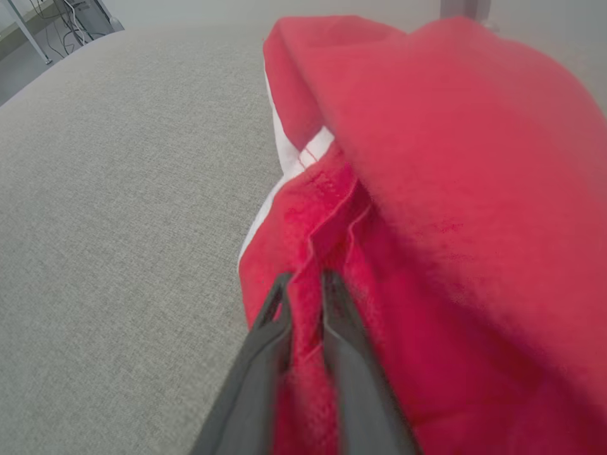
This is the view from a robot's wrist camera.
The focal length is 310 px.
Which one is closer up, the point at (187,299) or the point at (121,190)?

the point at (187,299)

Is the point at (61,141) more remote from the camera than the point at (191,286)? Answer yes or no.

yes

Between the point at (11,50) and the point at (61,141), what's the distance?

236.9 centimeters

How far back from the lens is the point at (11,50)?

182.3 centimeters

So how far away from us is the point at (561,41) in this picture?

20.2 centimeters

How much distance separates the camera from the point at (179,300)?

14.4 centimeters

